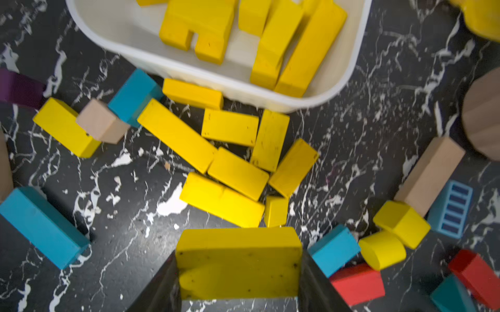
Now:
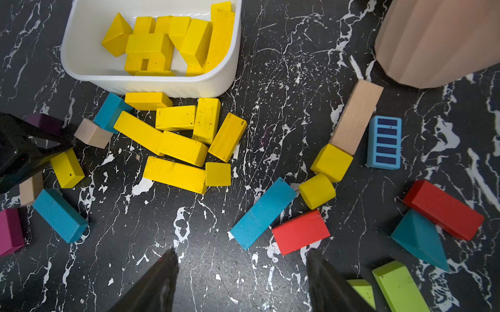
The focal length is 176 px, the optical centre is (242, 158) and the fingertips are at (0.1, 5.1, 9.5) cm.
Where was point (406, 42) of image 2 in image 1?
out of view
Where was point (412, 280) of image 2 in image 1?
out of view
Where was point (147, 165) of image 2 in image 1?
[186, 185]
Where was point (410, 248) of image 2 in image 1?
out of view
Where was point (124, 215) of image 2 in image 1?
[144, 239]
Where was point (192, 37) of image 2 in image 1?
[280, 27]
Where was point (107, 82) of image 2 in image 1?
[143, 61]
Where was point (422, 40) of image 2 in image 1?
out of view
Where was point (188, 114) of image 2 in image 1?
[249, 128]
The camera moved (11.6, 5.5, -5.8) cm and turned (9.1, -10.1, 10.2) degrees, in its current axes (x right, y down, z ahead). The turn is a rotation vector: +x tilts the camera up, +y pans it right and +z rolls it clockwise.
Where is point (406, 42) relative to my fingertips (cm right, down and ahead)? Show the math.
Match in image 1: out of view, so can't triangulate
Estimated depth ≈ 18.1 cm
Right of the camera ≈ 16.9 cm
Down from the camera ≈ -11.2 cm
From the fingertips = (right, down, depth) - fingertips = (16.9, -11.2, 18.1) - (0.1, 5.1, 9.5) = (16.8, -16.3, 8.6) cm
If I closed now, would that point be between the fingertips? no
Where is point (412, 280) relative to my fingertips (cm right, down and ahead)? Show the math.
Match in image 1: out of view, so can't triangulate
Estimated depth ≈ 18.1 cm
Right of the camera ≈ 17.6 cm
Down from the camera ≈ 11.8 cm
From the fingertips = (right, down, depth) - fingertips = (17.6, 11.8, 18.1) - (0.1, 5.1, 9.5) = (17.5, 6.7, 8.6) cm
If I closed now, would that point be between the fingertips? no
